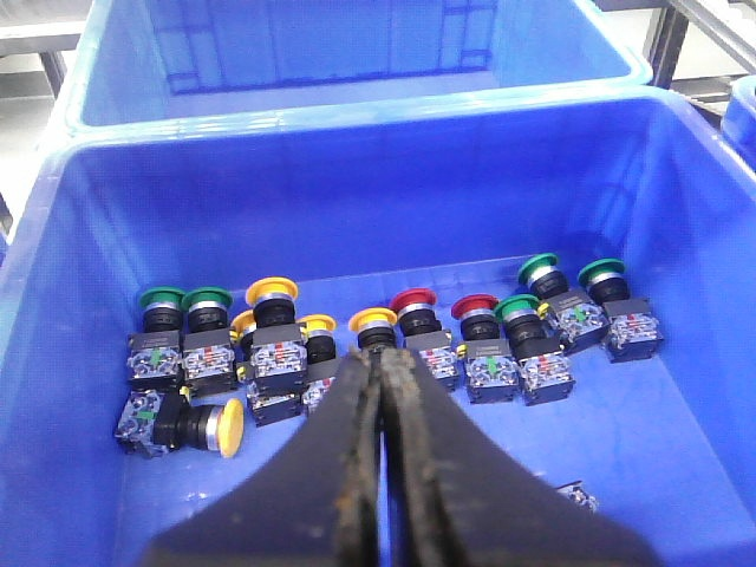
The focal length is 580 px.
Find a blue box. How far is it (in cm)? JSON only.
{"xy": [167, 64], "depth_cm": 65.7}
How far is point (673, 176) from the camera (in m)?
0.406
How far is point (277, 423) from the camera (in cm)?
41.2
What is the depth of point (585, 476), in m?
0.387
